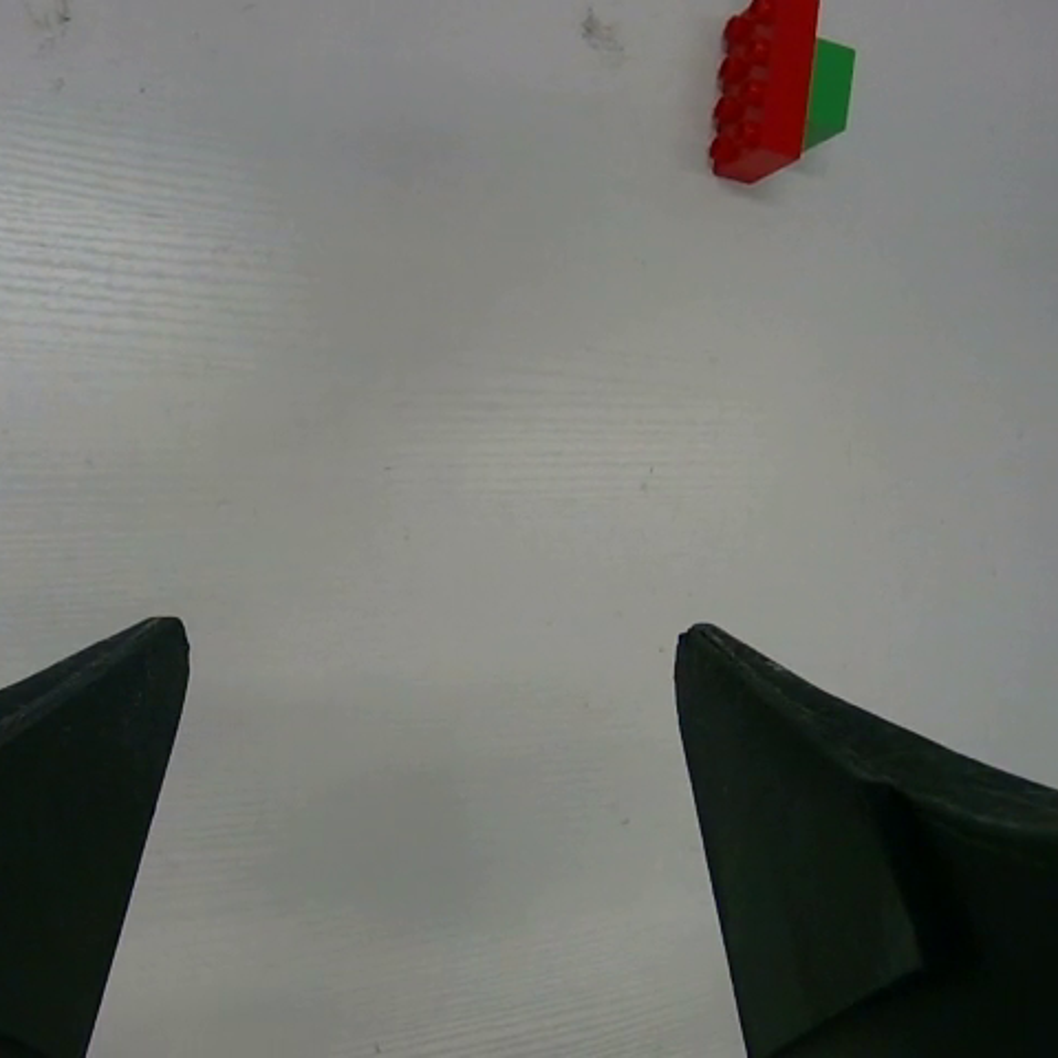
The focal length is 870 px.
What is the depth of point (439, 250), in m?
0.316
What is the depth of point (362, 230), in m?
0.308
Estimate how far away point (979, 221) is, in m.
0.390
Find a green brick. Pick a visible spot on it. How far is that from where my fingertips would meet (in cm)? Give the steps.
Where the fingertips would meet: at (424, 640), depth ~ 14.9 cm
Green brick: at (834, 60), depth ~ 32.7 cm
Forward = object depth - fingertip depth = 32.7 - 14.9 = 17.8 cm
Right of the fingertips ~ 15.1 cm
Down from the fingertips ~ -20.2 cm
Total distance = sqrt(forward**2 + right**2 + down**2) = sqrt(17.8**2 + 15.1**2 + (-20.2)**2) = 30.9 cm
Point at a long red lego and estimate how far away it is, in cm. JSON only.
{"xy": [770, 38], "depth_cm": 31.9}
